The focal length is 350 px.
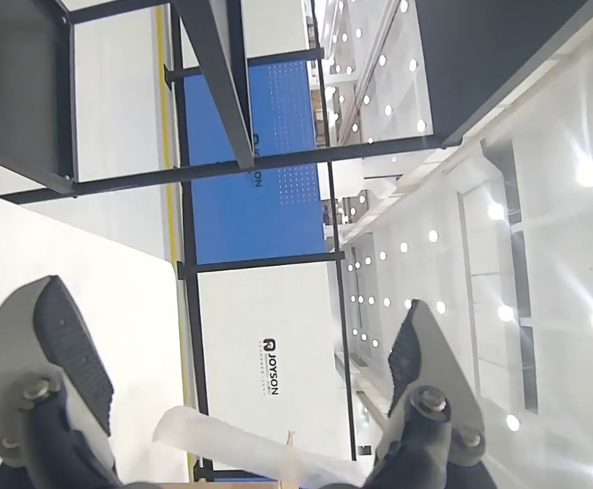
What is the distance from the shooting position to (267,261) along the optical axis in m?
2.490

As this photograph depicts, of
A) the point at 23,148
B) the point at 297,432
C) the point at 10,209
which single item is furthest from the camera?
the point at 297,432

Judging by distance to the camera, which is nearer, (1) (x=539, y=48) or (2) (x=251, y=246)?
(1) (x=539, y=48)

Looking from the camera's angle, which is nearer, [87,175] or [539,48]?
[539,48]

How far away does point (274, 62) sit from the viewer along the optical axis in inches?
101.27

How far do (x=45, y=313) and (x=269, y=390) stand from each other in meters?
2.502

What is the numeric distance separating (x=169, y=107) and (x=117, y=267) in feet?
8.371

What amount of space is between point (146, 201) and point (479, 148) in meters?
4.695

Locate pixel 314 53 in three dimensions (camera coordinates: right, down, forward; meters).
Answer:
(0.115, -1.323, 2.583)

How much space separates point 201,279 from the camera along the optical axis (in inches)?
96.57

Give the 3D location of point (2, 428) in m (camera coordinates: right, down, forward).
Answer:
(-0.066, 0.041, 0.063)

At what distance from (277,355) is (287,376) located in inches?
6.58

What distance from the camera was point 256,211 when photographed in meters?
2.536

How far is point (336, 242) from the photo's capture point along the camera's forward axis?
2520 mm

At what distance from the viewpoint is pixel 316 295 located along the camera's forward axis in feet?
8.087

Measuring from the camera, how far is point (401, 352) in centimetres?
10.7

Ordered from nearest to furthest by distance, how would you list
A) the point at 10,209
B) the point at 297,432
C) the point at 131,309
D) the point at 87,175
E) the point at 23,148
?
1. the point at 10,209
2. the point at 131,309
3. the point at 23,148
4. the point at 87,175
5. the point at 297,432

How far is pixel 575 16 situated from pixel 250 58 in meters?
2.568

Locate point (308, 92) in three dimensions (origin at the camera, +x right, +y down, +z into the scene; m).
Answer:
(0.076, -1.048, 2.559)

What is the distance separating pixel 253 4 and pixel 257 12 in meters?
0.068

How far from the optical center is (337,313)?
2.674 m

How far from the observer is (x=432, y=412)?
0.082 m

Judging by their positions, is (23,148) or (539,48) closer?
(539,48)
